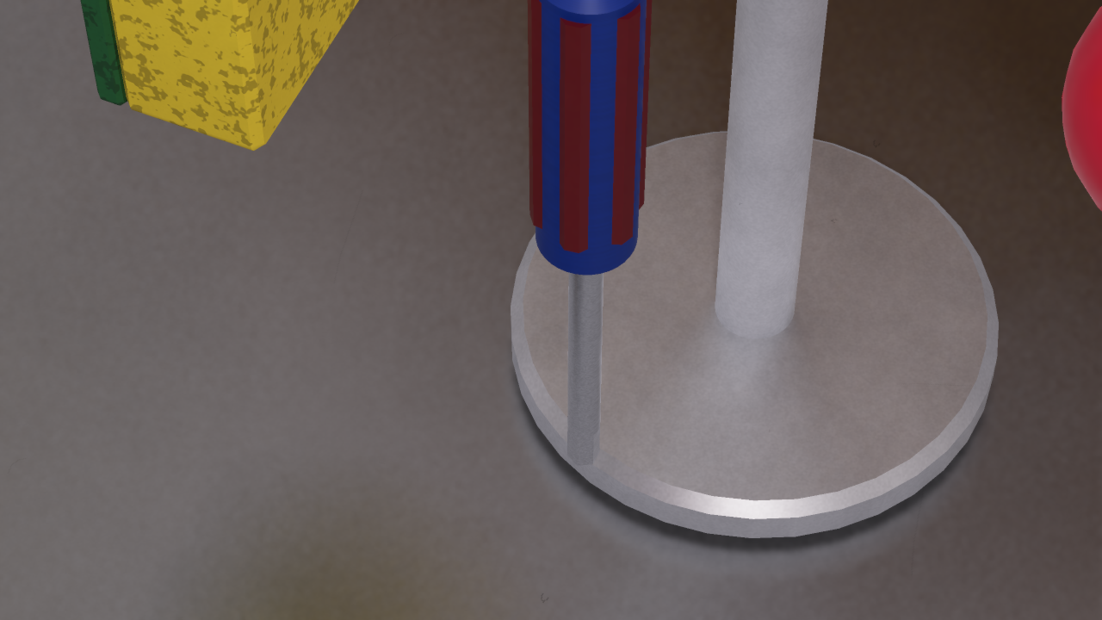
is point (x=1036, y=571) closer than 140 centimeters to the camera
Yes

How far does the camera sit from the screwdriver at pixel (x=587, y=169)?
46.5 centimeters

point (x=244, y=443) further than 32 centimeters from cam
Yes

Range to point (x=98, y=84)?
58.3 centimeters

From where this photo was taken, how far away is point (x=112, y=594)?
65.6 centimeters

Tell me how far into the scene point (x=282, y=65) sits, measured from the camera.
57.4 centimeters

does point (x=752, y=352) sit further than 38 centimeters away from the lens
Yes

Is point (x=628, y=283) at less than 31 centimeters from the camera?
No

